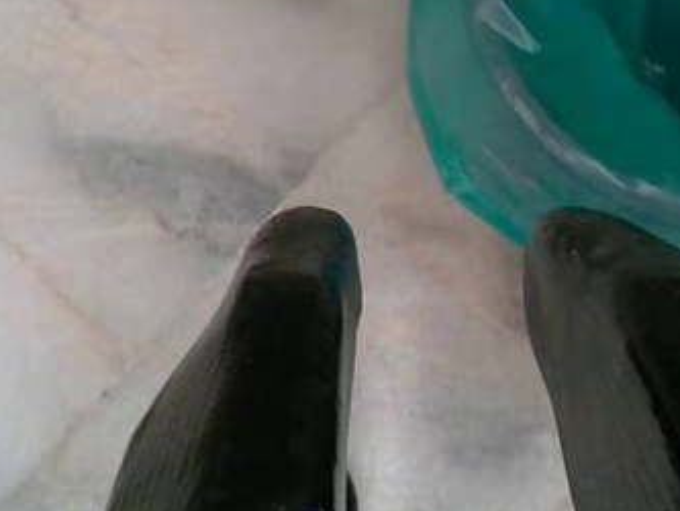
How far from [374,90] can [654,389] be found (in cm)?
64.9

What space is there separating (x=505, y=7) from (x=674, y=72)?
0.265 metres

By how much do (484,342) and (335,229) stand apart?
1.952ft

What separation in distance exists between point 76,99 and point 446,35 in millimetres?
379

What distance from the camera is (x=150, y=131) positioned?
0.691 meters

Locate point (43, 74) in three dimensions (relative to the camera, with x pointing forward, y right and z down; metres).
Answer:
(0.699, -0.257, -0.157)

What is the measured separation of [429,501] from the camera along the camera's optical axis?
0.652 m

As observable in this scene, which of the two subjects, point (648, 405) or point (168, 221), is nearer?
point (648, 405)

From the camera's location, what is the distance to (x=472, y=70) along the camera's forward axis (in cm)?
42.9

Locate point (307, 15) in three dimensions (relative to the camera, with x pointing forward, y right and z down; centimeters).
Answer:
(70.7, -2.8, -21.1)

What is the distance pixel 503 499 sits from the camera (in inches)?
25.69

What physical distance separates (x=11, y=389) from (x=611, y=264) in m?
0.652

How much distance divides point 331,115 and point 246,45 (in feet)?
0.322

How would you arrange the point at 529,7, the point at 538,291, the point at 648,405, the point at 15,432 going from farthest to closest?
the point at 15,432
the point at 529,7
the point at 538,291
the point at 648,405

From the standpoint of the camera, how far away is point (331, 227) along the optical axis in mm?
89

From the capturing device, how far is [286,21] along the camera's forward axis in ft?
2.317

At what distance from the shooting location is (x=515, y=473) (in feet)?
2.150

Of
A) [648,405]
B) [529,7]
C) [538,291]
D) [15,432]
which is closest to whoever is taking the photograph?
[648,405]

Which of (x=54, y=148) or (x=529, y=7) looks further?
(x=54, y=148)

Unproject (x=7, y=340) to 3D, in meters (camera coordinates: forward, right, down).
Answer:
(0.662, -0.268, 0.068)

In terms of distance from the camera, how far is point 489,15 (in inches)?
16.32

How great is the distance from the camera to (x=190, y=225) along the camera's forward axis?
2.226ft
